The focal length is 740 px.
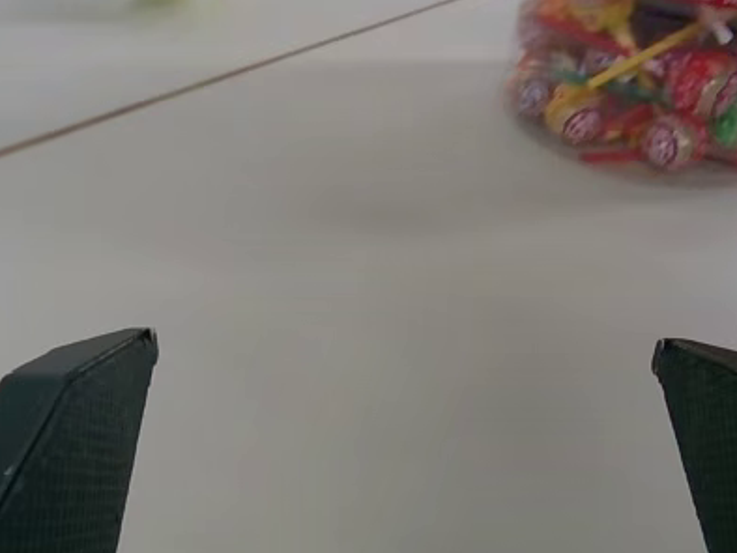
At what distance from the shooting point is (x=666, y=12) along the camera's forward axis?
25.1cm

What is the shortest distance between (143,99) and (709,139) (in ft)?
0.706

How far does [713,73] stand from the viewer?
0.253m

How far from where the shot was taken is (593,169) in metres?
0.285

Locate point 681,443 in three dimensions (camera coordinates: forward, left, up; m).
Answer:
(0.096, -0.041, -0.022)

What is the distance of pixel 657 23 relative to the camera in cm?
25.4

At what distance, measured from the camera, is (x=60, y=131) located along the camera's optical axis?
275mm

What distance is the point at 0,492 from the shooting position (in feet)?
0.195

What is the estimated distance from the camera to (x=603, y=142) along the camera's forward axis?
0.284m

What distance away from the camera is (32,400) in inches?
2.72

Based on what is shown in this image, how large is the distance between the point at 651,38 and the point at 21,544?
256mm

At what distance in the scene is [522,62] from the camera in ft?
0.986

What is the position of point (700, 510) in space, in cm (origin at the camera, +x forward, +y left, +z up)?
(9.0, -4.1, -2.9)

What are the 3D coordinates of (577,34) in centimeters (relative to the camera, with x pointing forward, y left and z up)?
(27.3, -7.6, 8.8)

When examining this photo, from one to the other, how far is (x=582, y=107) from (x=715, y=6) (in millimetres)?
55
